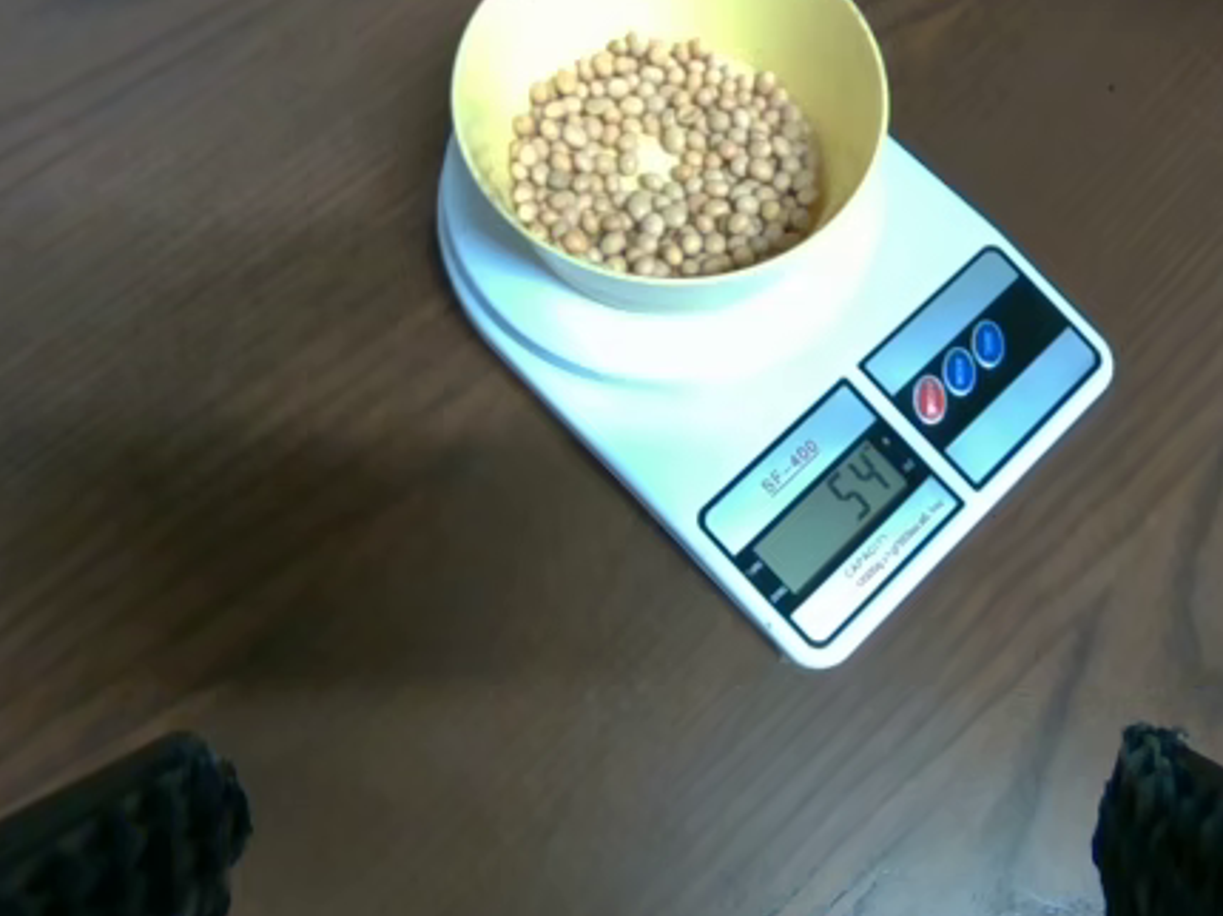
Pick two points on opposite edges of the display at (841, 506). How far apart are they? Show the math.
Physical span ≈ 5.0 cm
Opposite edges: (776, 573), (886, 462)
Span in the image = √((886 − 776)² + (573 − 462)²) = 156 px
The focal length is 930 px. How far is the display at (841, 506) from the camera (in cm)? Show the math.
Distance = focal length × physical span ÷ span in the image = 930 × 5.0 ÷ 156 = 29.8 cm
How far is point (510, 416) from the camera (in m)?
0.308
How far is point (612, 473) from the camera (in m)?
0.303
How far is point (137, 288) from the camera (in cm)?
31.6
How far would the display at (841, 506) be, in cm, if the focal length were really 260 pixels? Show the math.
Distance = focal length × physical span ÷ span in the image = 260 × 5.0 ÷ 156 = 8.3 cm
